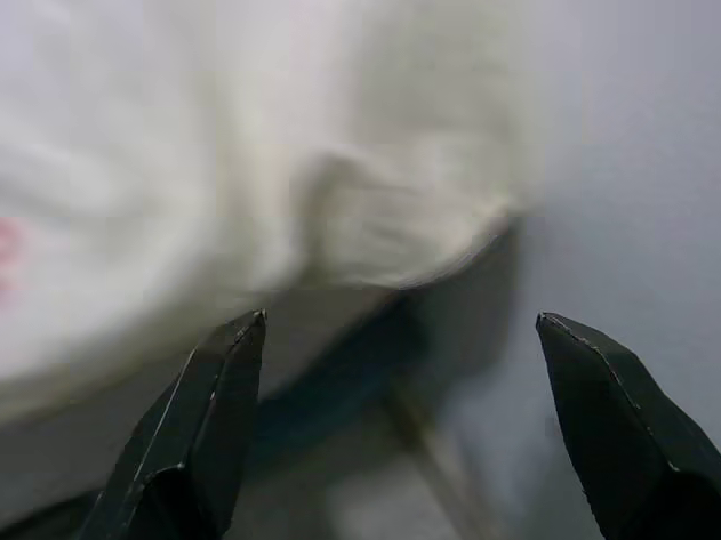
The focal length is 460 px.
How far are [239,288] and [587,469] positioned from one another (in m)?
0.088

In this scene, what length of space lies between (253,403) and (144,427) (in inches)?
1.13

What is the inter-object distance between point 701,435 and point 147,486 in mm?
82

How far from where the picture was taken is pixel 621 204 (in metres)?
0.235

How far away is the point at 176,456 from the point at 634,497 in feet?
0.239

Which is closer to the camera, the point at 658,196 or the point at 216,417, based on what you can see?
the point at 216,417

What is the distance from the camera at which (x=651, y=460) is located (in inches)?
2.83

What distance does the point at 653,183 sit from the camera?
21.9cm

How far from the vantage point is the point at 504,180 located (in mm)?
268

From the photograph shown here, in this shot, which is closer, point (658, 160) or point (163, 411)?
point (163, 411)

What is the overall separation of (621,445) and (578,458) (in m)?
0.016

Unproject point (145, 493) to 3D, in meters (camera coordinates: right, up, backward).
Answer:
(-0.029, -0.031, -0.064)

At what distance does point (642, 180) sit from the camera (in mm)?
221

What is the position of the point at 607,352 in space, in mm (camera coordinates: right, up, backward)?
(47, -16, -88)

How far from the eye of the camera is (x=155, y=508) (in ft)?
0.219

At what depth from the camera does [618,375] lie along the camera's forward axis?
0.269 feet

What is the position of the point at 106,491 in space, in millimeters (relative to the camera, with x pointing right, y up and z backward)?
(-36, -31, -66)

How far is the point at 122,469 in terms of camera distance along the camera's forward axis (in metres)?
0.067

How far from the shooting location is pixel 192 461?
0.221 feet
